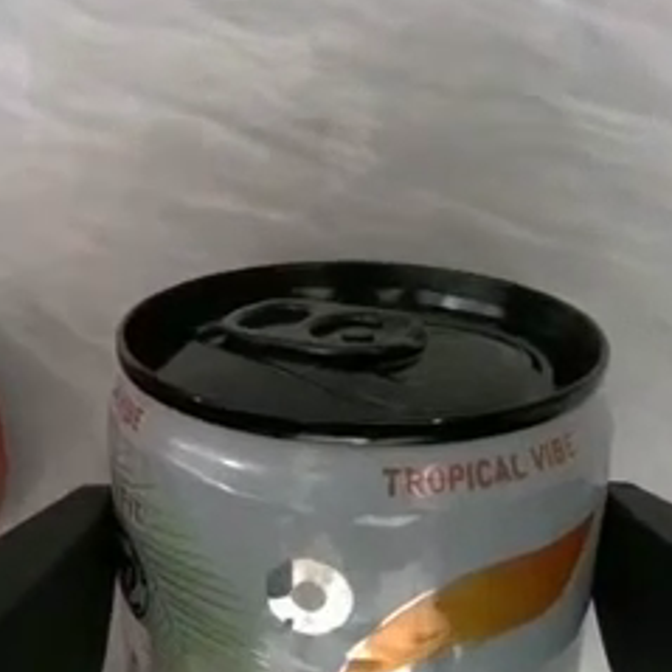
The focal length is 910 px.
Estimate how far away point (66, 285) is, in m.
0.139
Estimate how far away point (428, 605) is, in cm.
8.5
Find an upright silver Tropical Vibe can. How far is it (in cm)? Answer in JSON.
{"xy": [352, 583], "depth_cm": 8.4}
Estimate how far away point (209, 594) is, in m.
0.086
